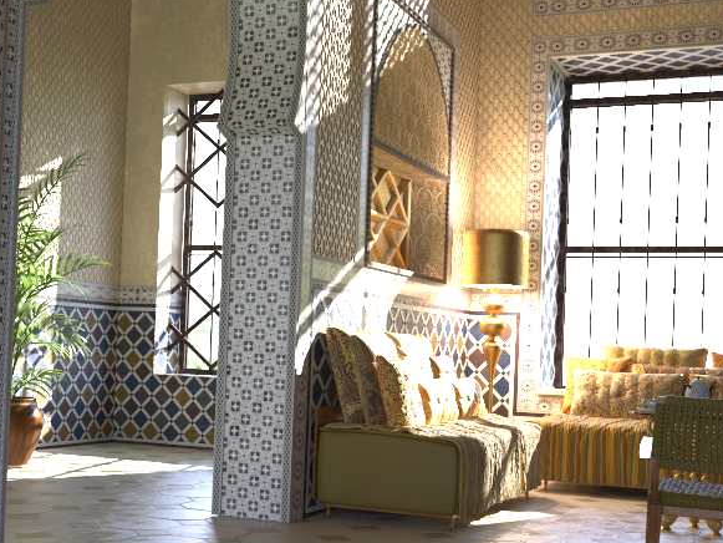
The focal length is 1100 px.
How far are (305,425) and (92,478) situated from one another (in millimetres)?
3100

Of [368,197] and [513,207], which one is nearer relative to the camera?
[368,197]

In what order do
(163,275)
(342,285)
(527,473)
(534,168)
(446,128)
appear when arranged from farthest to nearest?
1. (163,275)
2. (534,168)
3. (446,128)
4. (527,473)
5. (342,285)

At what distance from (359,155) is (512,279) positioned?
118 inches

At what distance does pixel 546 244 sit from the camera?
43.9ft

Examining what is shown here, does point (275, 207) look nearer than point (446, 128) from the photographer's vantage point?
Yes

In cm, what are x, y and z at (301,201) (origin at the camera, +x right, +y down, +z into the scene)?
(-48, -56, 881)

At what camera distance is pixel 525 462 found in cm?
1039

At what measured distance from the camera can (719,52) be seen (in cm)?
1295

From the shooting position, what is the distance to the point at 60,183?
1409 centimetres

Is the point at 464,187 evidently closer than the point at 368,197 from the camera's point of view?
No

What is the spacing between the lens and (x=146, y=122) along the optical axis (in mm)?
15372

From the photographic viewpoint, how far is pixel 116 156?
15257 mm

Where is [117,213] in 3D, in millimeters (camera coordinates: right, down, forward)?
(-3396, -803, 15295)

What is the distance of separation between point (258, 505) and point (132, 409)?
6.76 meters

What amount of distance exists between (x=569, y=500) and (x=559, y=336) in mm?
3390

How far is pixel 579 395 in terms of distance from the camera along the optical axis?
12.1 m

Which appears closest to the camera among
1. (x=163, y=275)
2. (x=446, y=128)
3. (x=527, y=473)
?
(x=527, y=473)

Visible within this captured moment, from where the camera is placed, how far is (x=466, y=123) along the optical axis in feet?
43.2

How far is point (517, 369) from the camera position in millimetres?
13147

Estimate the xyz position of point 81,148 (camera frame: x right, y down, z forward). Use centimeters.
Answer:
(-370, -161, 1453)

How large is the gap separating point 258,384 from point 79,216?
21.5ft

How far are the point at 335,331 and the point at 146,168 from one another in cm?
692
